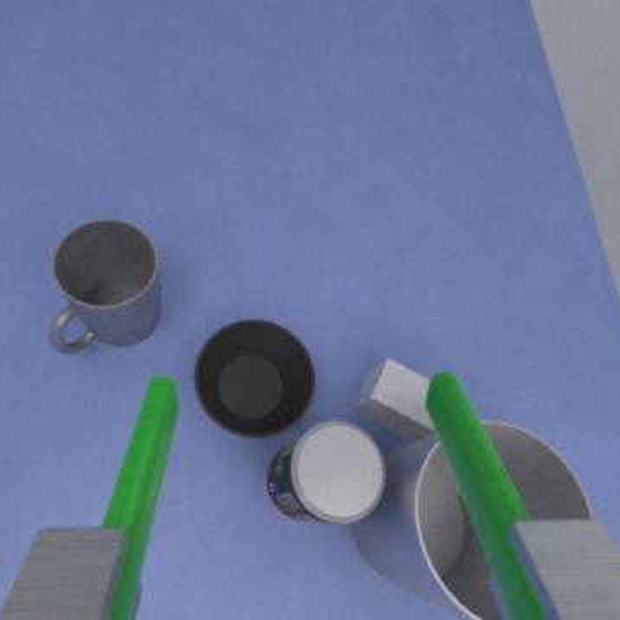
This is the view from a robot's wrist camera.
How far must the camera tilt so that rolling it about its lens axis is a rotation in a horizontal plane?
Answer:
27 deg.
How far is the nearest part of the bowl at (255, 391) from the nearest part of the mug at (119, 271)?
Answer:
2 inches.
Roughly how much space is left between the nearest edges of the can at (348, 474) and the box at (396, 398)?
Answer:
2 inches.
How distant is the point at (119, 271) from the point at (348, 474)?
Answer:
11 inches.
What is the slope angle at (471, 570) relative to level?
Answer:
87 deg.
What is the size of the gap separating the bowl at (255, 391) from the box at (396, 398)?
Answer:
2 inches.
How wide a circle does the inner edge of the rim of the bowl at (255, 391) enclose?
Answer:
4 inches.
